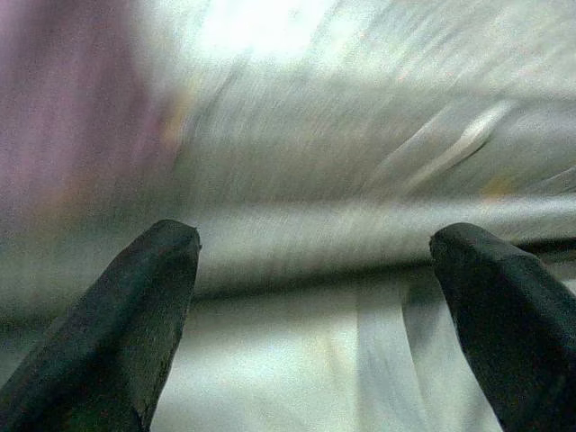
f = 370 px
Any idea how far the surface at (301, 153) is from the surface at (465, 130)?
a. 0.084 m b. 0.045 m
a.
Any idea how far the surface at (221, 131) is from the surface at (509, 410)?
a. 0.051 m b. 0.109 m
b.
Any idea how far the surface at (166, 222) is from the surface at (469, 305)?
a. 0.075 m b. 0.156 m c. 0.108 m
a.
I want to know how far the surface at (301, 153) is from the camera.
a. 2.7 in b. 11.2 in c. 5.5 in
c.
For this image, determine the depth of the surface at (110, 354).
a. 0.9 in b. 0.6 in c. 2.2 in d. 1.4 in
c.
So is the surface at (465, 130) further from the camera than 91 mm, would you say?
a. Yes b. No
a.
